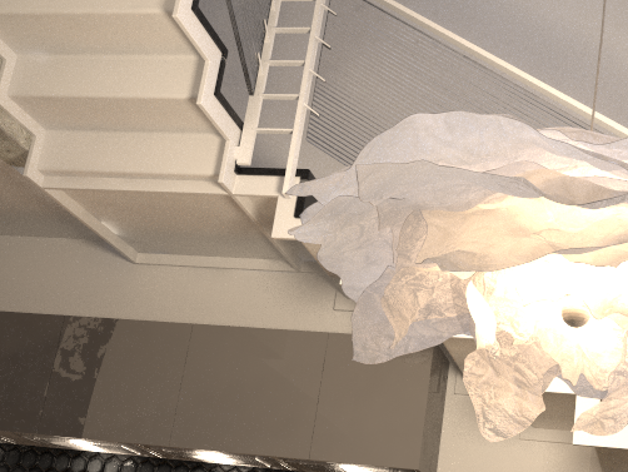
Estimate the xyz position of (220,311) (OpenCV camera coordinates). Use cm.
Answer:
(-42, 35, 513)

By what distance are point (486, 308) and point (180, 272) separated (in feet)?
11.2

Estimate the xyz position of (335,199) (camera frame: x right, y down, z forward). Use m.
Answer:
(0.04, -0.06, 1.93)

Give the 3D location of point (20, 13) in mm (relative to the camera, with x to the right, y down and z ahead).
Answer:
(-1030, -785, 4060)

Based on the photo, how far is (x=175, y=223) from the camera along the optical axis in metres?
4.87

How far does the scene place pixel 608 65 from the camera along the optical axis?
16.5 feet

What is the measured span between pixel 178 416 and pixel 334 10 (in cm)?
176

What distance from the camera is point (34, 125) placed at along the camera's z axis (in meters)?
4.50

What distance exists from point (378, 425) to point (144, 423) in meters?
1.00

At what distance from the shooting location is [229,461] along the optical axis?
471cm

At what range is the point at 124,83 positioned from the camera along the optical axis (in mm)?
4183

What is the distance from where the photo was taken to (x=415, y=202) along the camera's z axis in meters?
1.89

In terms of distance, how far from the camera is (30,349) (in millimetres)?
4920

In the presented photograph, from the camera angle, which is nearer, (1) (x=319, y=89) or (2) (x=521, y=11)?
(1) (x=319, y=89)

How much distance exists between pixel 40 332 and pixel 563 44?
2.70 meters

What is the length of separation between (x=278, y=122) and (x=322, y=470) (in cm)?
176

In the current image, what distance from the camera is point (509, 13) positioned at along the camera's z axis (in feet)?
17.3

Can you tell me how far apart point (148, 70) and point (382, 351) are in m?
2.12

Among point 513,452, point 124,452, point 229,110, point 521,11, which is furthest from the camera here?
point 521,11

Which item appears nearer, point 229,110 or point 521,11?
point 229,110

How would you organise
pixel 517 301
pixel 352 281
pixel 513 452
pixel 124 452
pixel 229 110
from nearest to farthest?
pixel 517 301 → pixel 352 281 → pixel 229 110 → pixel 513 452 → pixel 124 452

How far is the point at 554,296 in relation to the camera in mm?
1938

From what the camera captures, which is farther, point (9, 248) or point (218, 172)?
point (9, 248)
